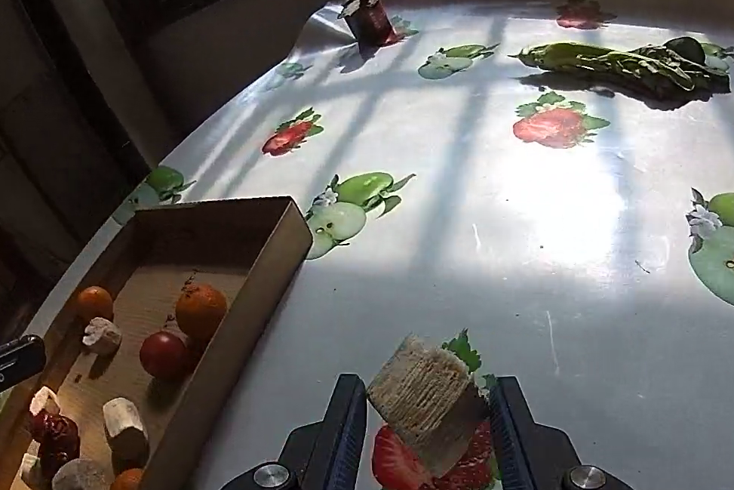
Input: Splitting the image with a vertical line between the orange seen at (201, 306) and the tan chunk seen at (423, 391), is the orange seen at (201, 306) in the right or left part?
Output: left
Input: When shrinking the frame from the left edge only, which survives the crop longest, the tan chunk or the orange seen at (201, 306)?
Output: the tan chunk
Input: Which side border of the image, right or left, has less space between it and the cardboard tray seen at (226, 248)?
Output: left
Input: Suppose a leash fixed at the camera lets a toy go as far as the tan chunk at most. Could the toy get to the orange seen at (201, 306)?
Output: no
Input: If the orange seen at (201, 306) and the tan chunk were slid sideways until both sat on one line of sight from the camera, which would be hidden behind the other, the tan chunk or the orange seen at (201, 306)?
Output: the orange
